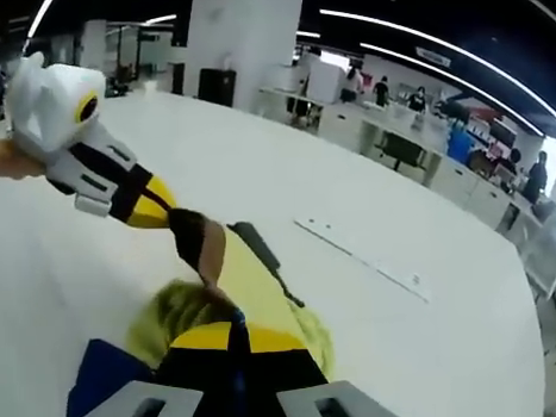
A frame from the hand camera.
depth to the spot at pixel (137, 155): 0.57 meters
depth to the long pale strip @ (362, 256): 0.42 meters
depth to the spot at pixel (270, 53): 2.70 meters
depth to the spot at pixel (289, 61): 3.04 meters
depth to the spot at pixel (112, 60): 4.47 meters
